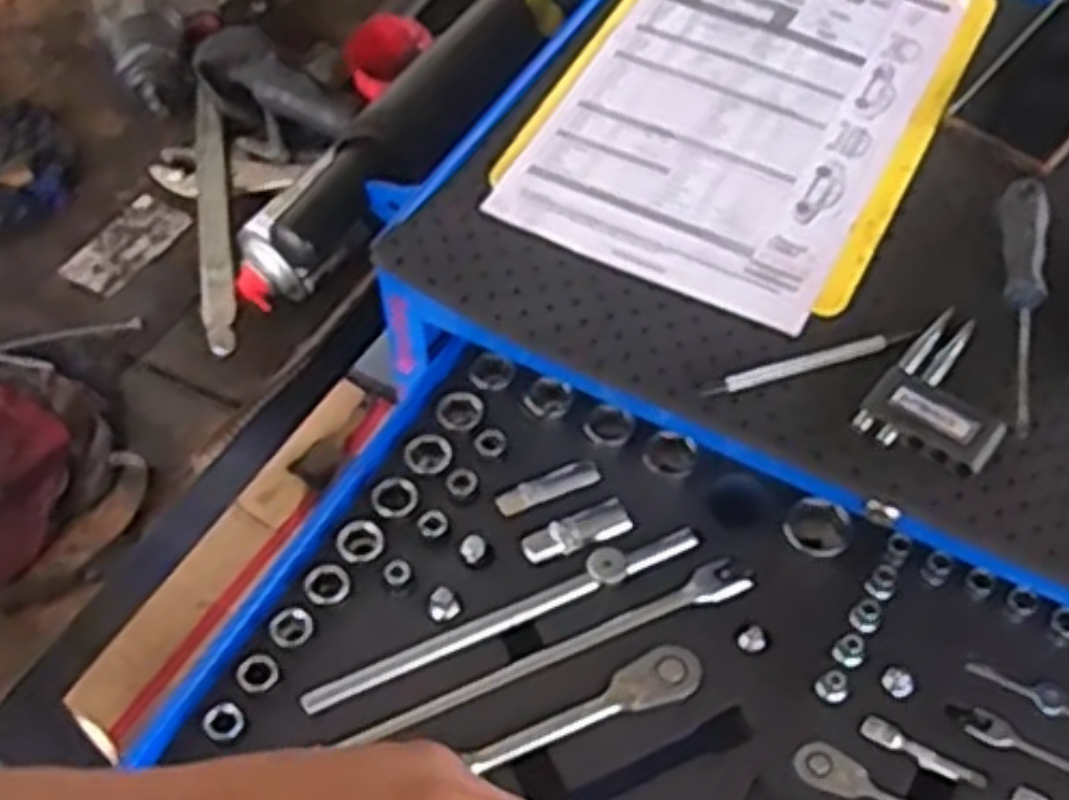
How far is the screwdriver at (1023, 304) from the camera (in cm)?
72.3
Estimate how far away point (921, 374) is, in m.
0.686
